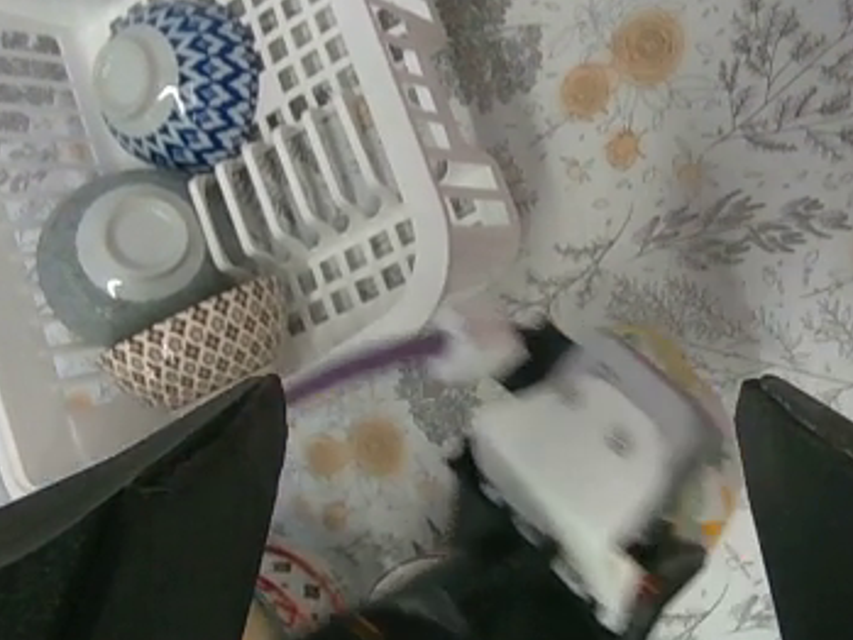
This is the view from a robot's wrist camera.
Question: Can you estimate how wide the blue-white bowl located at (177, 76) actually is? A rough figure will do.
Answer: About 10 centimetres across.

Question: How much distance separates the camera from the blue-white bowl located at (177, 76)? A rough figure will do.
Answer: That's 57 centimetres.

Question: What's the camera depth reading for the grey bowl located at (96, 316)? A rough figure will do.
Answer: Estimated at 55 centimetres.

